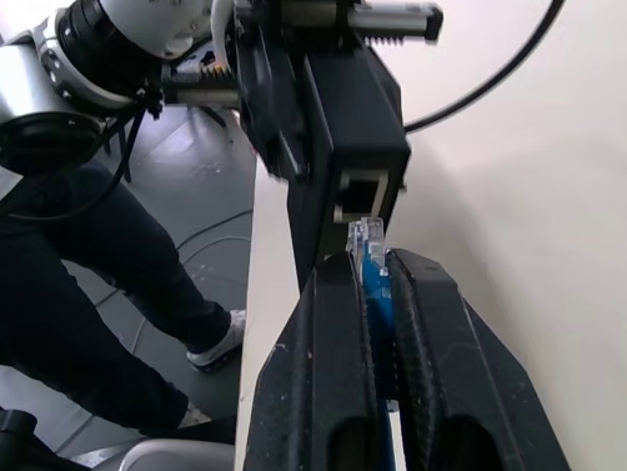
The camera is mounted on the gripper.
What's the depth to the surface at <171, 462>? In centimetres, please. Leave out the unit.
40.5

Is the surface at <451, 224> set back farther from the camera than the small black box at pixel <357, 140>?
Yes

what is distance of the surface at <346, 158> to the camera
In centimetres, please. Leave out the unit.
10.5

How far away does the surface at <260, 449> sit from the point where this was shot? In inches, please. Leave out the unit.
2.3

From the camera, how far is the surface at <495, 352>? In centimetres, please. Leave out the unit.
6.6

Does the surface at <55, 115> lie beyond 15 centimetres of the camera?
Yes

